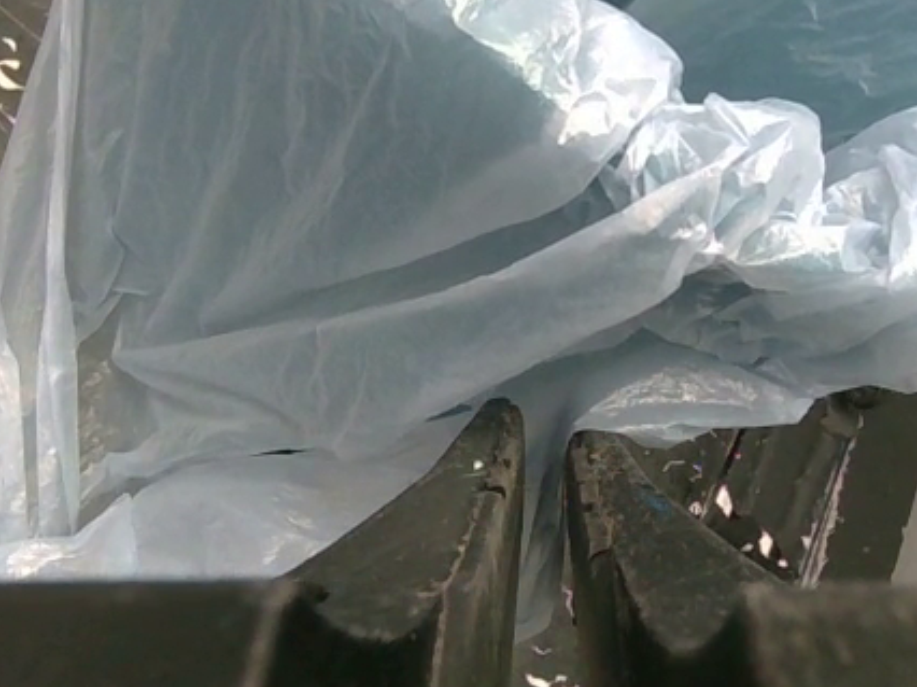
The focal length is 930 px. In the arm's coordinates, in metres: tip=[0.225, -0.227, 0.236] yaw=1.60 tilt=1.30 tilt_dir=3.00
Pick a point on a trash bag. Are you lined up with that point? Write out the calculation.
Trash bag: pixel (379, 203)
Spot straight below the gripper: (541, 421)
Offset right in the picture ≈ -0.035 m
Offset up in the picture ≈ 0.023 m
Picture right, in the arm's axes = (cos(yaw), sin(yaw)) = (cos(1.60), sin(1.60)) = (-0.029, 1.000)
Picture up, in the arm's axes = (-sin(yaw), cos(yaw)) = (-1.000, -0.029)
Move = offset right · picture right + offset up · picture up = -0.035 · (-0.029, 1.000) + 0.023 · (-1.000, -0.029) = (-0.022, -0.036) m
Target = tip + move = (0.225, -0.227) + (-0.022, -0.036) = (0.203, -0.263) m
Distance to move = √((-0.022)² + (-0.036)²) = 0.042 m
Lined up (within 0.02 m)? 0.042 ≥ 0.02, so no
